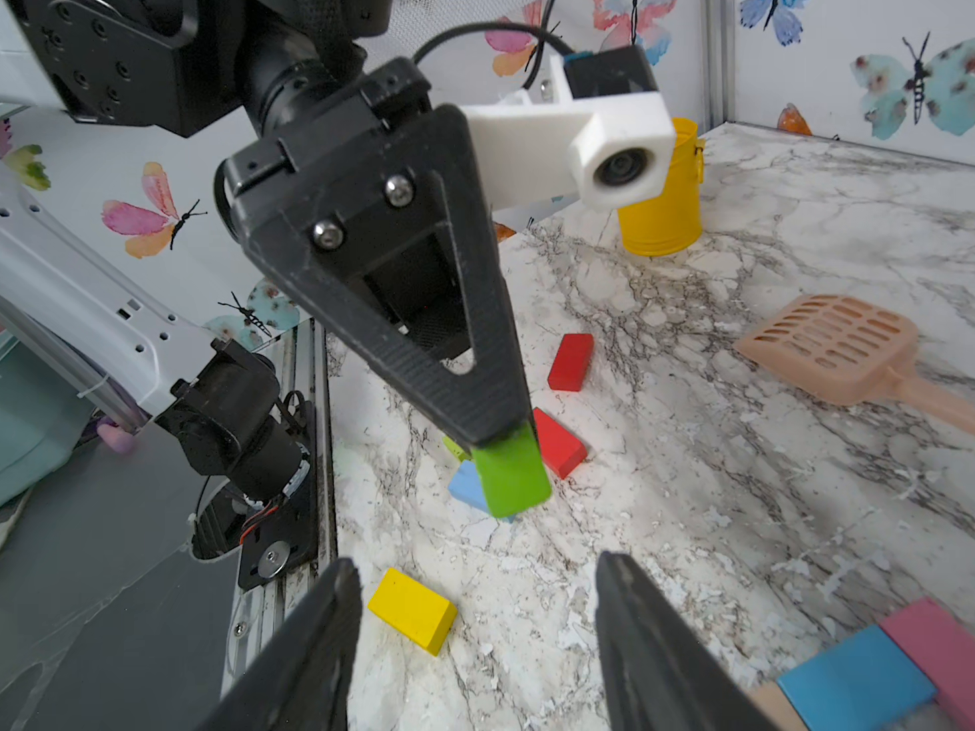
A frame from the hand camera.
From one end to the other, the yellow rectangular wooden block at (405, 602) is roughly 60 mm.
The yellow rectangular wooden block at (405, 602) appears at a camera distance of 317 mm.
